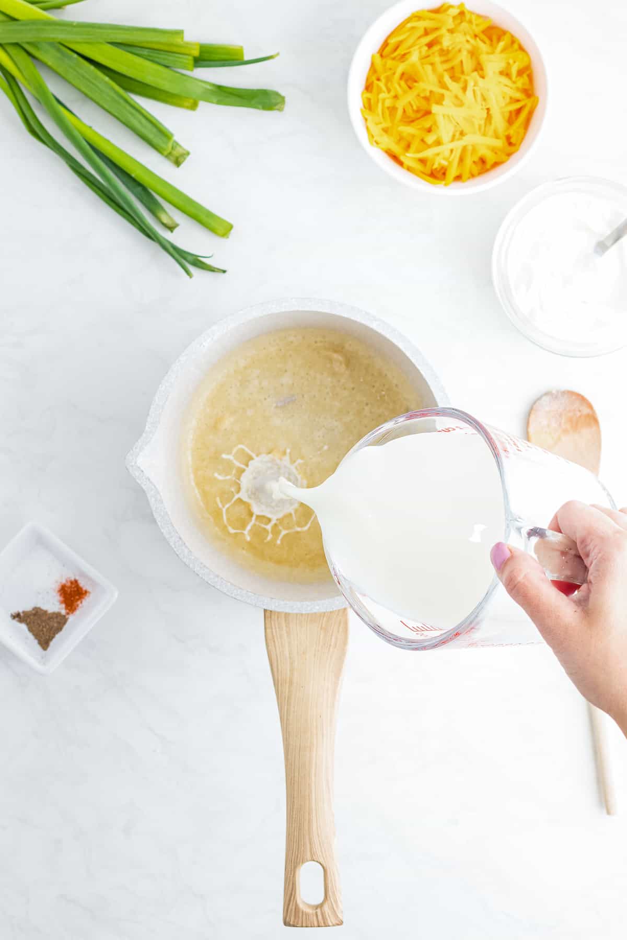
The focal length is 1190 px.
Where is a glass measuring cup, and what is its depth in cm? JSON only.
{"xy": [522, 529], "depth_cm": 53.4}
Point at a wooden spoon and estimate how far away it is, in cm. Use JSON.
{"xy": [579, 447], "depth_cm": 75.3}
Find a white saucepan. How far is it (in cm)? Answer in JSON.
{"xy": [282, 604], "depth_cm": 64.8}
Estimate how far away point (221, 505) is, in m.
0.730
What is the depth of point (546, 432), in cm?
75.4
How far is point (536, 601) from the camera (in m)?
0.510
